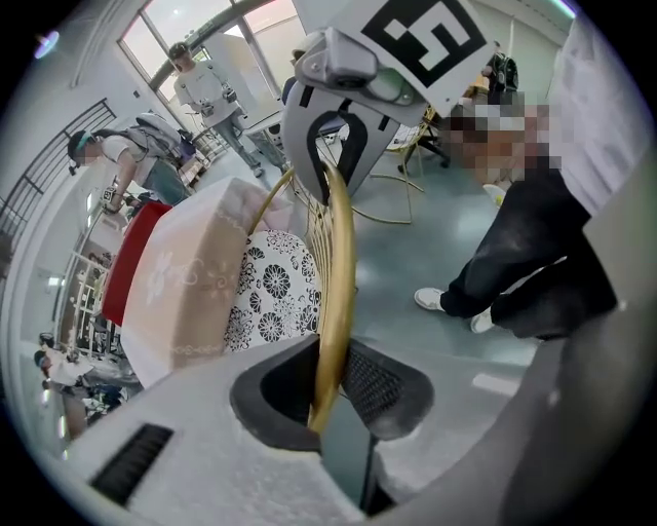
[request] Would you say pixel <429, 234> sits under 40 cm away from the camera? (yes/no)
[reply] No
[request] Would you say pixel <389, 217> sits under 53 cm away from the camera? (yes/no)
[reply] No
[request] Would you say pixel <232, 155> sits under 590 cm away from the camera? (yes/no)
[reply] Yes
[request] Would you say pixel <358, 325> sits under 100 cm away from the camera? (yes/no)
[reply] Yes
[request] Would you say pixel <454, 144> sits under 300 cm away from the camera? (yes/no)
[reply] Yes
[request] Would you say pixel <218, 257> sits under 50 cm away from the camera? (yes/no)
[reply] Yes
